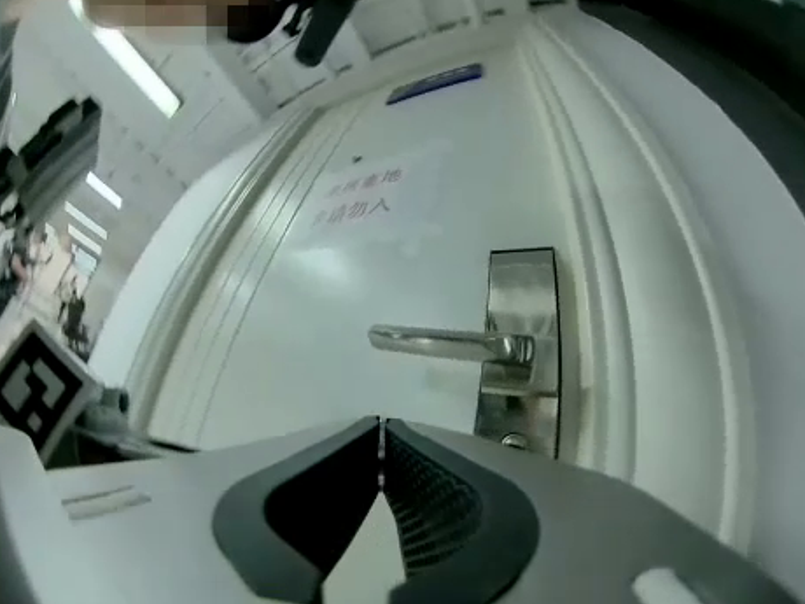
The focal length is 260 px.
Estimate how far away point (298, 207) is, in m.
0.590
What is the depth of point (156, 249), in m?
1.244
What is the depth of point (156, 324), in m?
0.587
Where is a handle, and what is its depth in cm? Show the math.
Pixel: (419, 340)
Edge pixels: (369, 339), (533, 351)
Apparent span = sqrt((533 - 369)^2 + (351 - 339)^2) = 164 px
True span ≈ 13.1 cm
Depth = focal length * true span / apparent span = 260 * 13.1 / 164 = 20.8 cm
